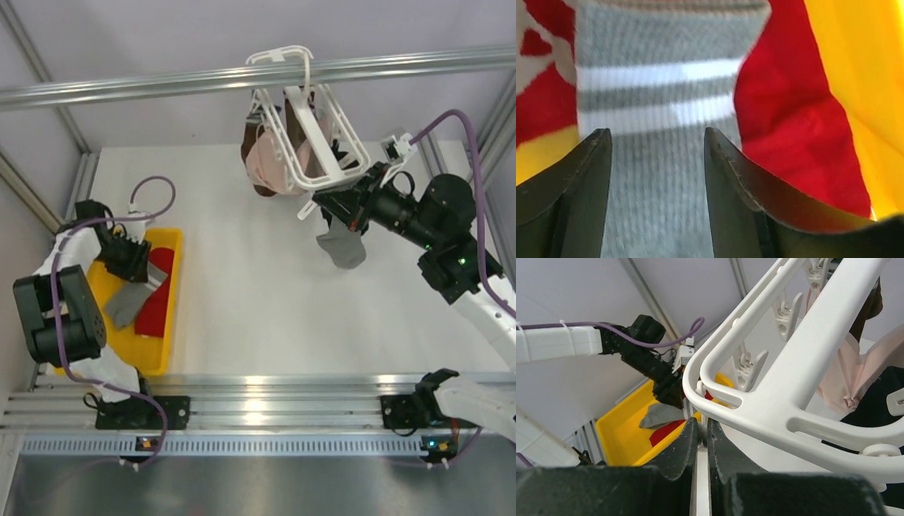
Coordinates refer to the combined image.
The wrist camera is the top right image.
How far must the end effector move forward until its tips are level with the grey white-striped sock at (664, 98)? Estimated 1.4cm.
